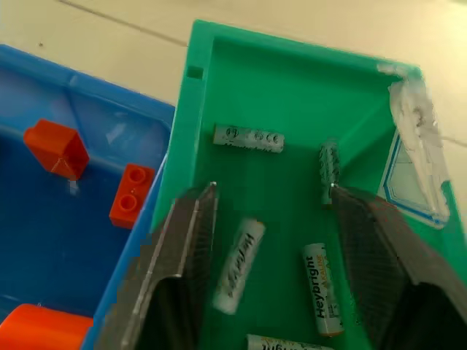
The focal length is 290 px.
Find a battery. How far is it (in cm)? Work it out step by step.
Location: (330, 326)
Edges: (311, 292), (333, 287)
Apparent span = √((333 − 311)² + (292 − 287)²) = 23 px
Actual span ≈ 1.2 cm
Depth = focal length × actual span ÷ apparent span = 290 × 1.2 ÷ 23 = 15.1 cm
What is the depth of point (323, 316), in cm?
15.0
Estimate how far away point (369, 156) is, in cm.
15.9
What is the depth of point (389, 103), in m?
0.147
